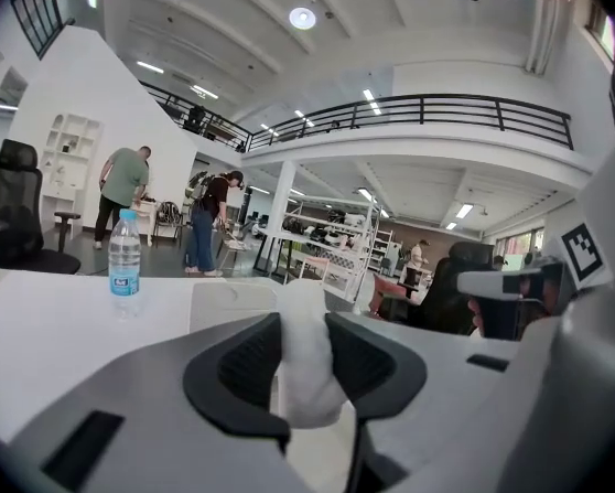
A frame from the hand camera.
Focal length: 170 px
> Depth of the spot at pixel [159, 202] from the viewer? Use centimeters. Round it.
approx. 237 centimeters
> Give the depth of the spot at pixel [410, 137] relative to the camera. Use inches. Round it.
approx. 77 inches
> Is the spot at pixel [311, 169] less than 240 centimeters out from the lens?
no
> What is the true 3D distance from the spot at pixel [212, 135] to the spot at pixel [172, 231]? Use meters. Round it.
approx. 3.45 meters
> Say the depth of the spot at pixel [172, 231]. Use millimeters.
approx. 2793 millimeters
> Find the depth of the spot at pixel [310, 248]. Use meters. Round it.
approx. 4.28 meters
